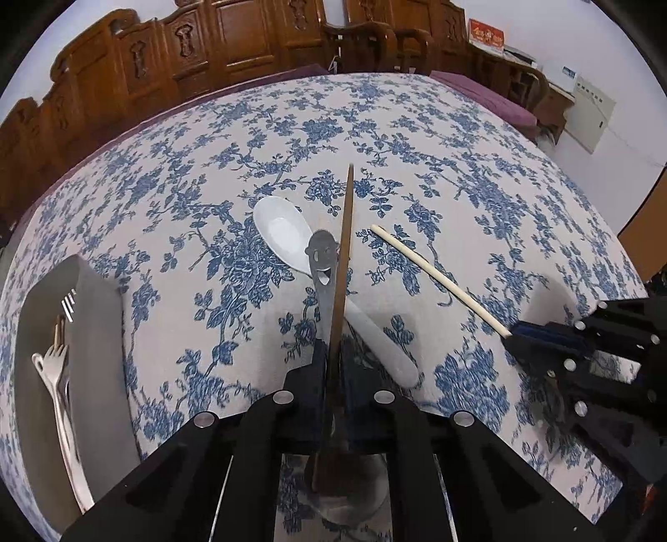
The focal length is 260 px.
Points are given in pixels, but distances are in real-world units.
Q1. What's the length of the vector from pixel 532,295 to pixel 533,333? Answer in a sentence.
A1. Measured point to point, pixel 532,295 and pixel 533,333 are 2.0 inches apart.

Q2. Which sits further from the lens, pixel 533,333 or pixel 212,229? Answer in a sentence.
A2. From the camera's viewpoint, the farther of pixel 212,229 and pixel 533,333 is pixel 212,229.

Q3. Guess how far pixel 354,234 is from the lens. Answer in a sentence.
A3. In camera coordinates, pixel 354,234 has a depth of 7.2 inches.

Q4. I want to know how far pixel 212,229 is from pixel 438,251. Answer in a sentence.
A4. Between pixel 212,229 and pixel 438,251, the distance is 7.0 inches.

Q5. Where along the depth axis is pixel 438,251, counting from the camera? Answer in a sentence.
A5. The camera is separated from pixel 438,251 by 6.9 inches.

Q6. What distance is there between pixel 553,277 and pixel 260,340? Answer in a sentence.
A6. The direct distance between pixel 553,277 and pixel 260,340 works out to 9.4 inches.

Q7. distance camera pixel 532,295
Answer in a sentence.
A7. The distance from the camera to pixel 532,295 is 6.1 inches.

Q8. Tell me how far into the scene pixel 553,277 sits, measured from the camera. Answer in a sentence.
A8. Pixel 553,277 is at a depth of 6.4 inches.

